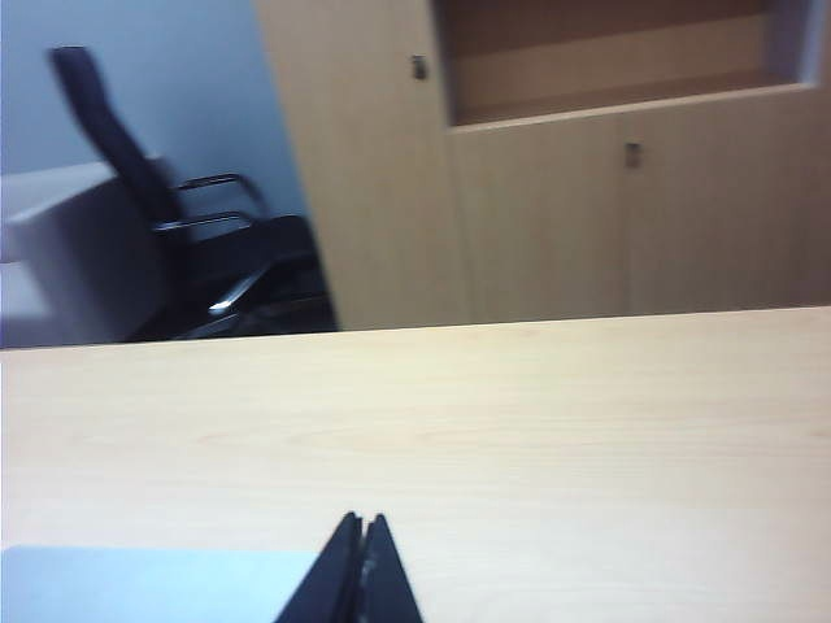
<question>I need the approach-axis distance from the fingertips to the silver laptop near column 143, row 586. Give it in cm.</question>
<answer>About 20 cm.</answer>
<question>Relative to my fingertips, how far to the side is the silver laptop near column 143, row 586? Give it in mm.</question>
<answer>Left 203 mm.</answer>
